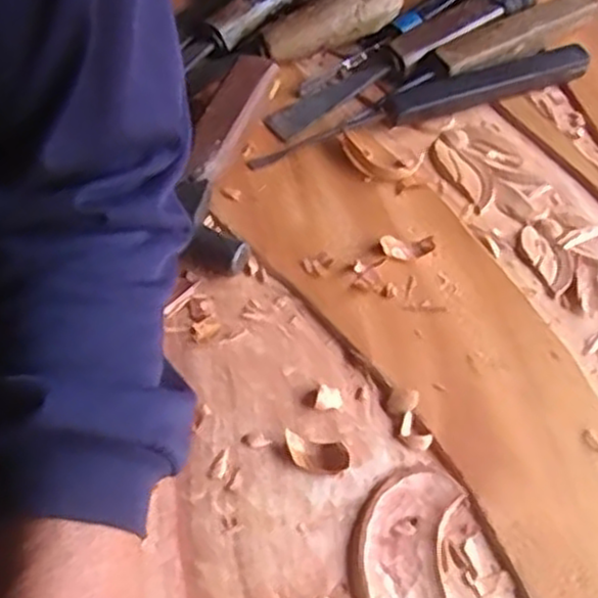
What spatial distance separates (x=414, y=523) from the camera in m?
0.36

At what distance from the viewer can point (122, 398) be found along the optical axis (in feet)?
1.04

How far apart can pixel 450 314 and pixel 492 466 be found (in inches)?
3.52

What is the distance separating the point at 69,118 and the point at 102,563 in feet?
0.57

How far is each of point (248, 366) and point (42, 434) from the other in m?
0.14

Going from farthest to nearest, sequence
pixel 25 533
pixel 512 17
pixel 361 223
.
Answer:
pixel 512 17, pixel 361 223, pixel 25 533

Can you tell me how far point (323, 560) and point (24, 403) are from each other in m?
0.15

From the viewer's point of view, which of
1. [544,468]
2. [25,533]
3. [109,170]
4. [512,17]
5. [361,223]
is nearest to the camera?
[25,533]

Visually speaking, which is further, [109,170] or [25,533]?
[109,170]

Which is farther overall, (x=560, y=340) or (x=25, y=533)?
(x=560, y=340)

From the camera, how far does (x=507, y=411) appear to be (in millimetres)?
395

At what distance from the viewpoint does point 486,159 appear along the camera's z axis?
49.6 cm

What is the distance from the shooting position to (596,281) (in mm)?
443

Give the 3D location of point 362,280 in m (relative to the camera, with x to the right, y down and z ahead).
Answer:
(0.036, -0.010, 0.439)

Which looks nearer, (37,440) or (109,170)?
(37,440)

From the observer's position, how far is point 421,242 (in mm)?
453

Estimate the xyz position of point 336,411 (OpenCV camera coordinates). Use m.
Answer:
(0.019, 0.058, 0.397)

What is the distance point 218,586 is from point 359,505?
0.246 feet

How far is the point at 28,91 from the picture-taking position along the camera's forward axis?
0.29 metres

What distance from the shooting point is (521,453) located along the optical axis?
0.38 metres

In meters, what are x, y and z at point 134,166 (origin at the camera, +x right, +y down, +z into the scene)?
(-0.075, -0.060, 0.352)

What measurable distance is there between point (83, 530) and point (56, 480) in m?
0.02

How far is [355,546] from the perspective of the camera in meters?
0.36
